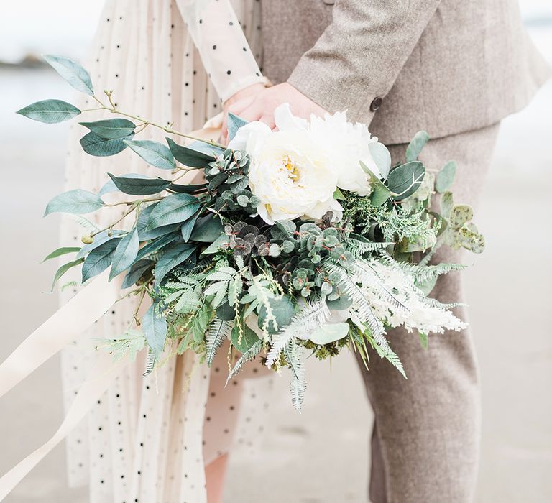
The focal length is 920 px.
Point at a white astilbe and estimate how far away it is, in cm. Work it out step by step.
Location: (410, 300)
Edges: (353, 275), (458, 330)
Span in pixels = √((458 − 353)² + (330 − 275)²) = 119 px
Real span ≈ 14.1 cm
Depth = focal length × real span / span in pixels = 920 × 14.1 / 119 = 109.0 cm
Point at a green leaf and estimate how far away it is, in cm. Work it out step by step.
Location: (49, 111)
Edges: (16, 112), (80, 111)
Span in pixels = √((80 − 16)² + (112 − 111)²) = 64 px
Real span ≈ 7.4 cm
Depth = focal length × real span / span in pixels = 920 × 7.4 / 64 = 106.4 cm
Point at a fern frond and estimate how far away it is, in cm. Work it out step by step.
Location: (359, 303)
Edges: (333, 264), (387, 347)
Span in pixels = √((387 − 333)² + (347 − 264)²) = 99 px
Real span ≈ 11.6 cm
Depth = focal length × real span / span in pixels = 920 × 11.6 / 99 = 107.8 cm
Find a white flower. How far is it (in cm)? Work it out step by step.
Location: (289, 169)
Edges: (259, 122), (319, 218)
Span in pixels = √((319 − 259)² + (218 − 122)²) = 113 px
Real span ≈ 13.3 cm
Depth = focal length × real span / span in pixels = 920 × 13.3 / 113 = 108.3 cm
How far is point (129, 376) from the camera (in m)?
1.427
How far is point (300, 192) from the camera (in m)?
1.070
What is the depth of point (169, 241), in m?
1.115
